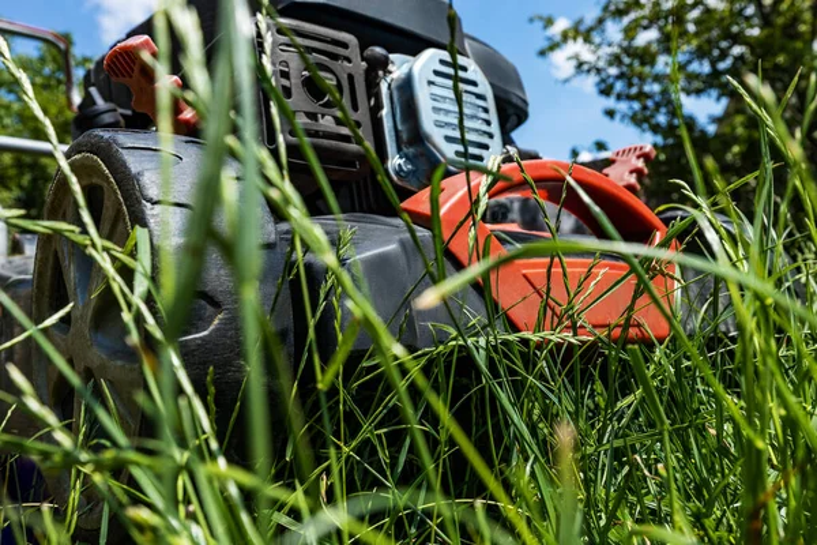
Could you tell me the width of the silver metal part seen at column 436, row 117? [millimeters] 86 millimeters
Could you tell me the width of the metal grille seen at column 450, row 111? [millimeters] 59 millimeters
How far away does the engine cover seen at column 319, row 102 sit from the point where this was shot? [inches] 34.9 inches
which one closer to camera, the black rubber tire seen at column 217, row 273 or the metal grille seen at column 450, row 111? the black rubber tire
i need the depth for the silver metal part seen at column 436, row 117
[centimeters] 94.3 centimeters
